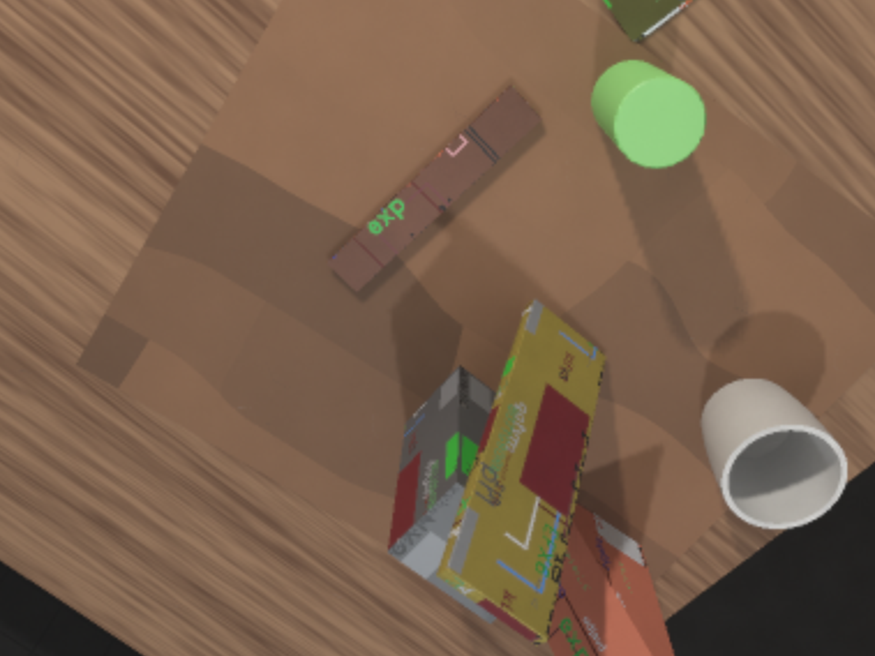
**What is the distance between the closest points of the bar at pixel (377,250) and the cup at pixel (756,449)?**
15.3cm

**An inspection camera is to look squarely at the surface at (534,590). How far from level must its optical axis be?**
23°

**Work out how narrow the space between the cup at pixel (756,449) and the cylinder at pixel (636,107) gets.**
12.4cm

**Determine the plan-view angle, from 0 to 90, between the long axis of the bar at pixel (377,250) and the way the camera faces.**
41°

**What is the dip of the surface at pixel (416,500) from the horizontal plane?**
90°

